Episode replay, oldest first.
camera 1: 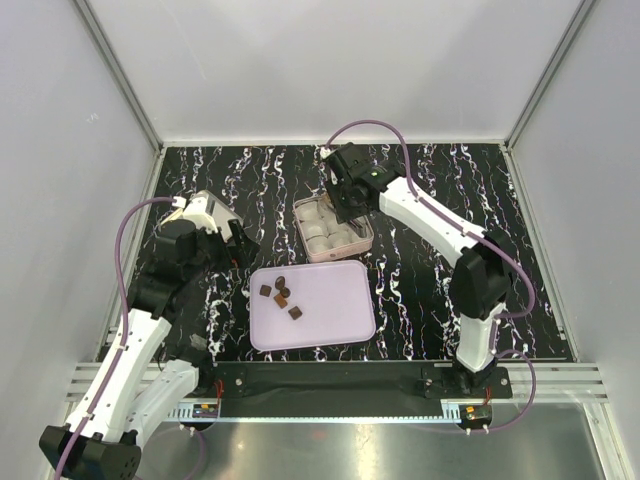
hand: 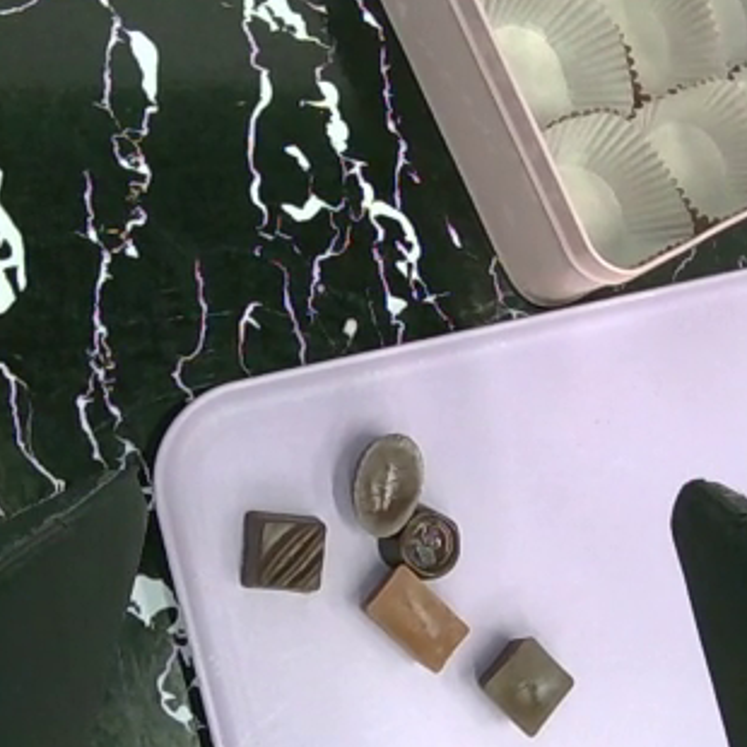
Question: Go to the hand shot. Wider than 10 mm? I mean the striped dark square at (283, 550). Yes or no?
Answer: Yes.

